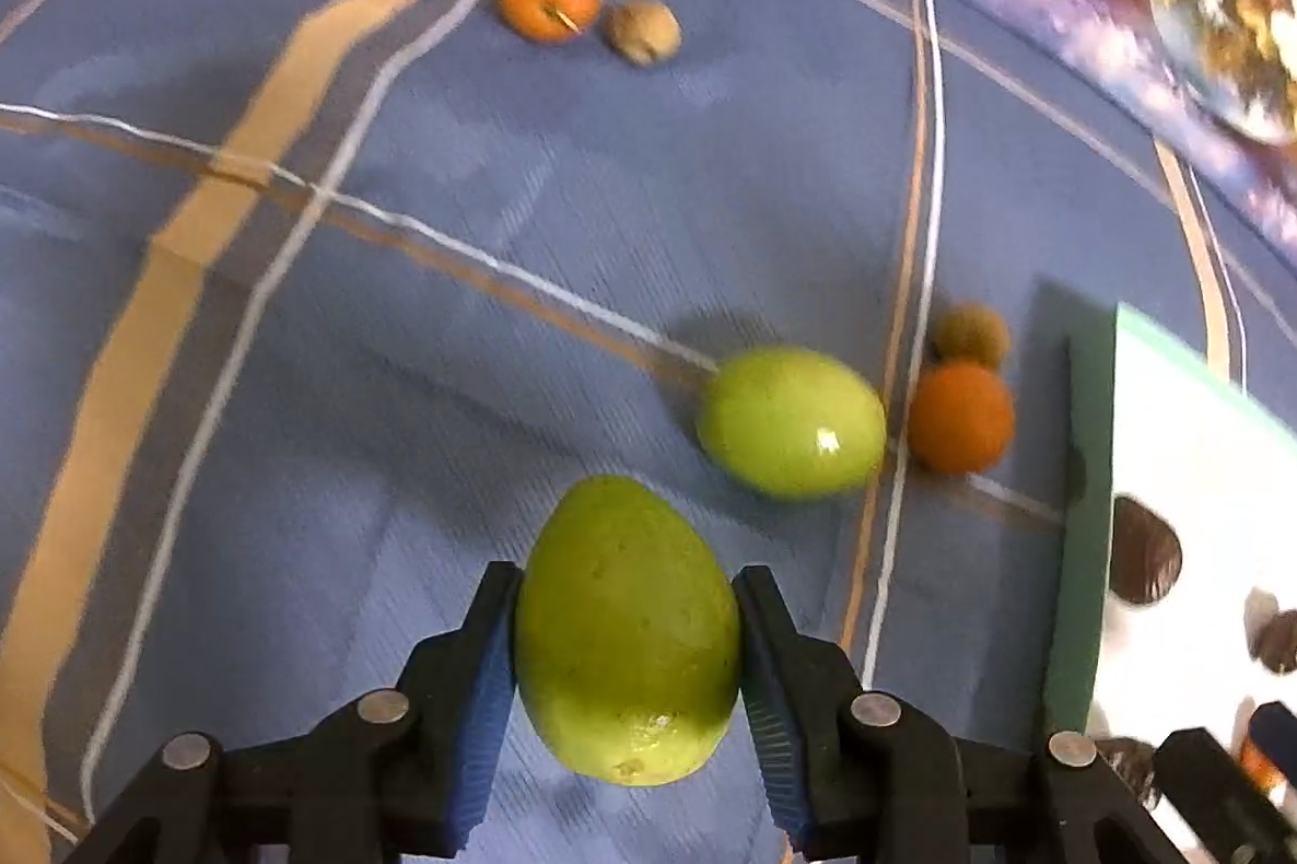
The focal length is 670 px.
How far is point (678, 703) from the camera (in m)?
0.088
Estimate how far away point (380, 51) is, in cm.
20.8
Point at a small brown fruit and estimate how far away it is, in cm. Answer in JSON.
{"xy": [642, 25], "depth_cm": 21.6}
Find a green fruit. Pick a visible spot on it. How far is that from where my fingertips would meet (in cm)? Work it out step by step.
Where the fingertips would meet: pixel (618, 577), depth ≈ 13.1 cm
Green fruit: pixel (623, 628), depth ≈ 9.0 cm
Forward = object depth − fingertip depth = 9.0 − 13.1 = -4.1 cm
Right of the fingertips ≈ 0.1 cm
Down from the fingertips ≈ -0.3 cm
Distance = √(forward² + right² + down²) = √((-4.1)² + 0.1² + (-0.3)²) = 4.1 cm
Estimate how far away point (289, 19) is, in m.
0.206
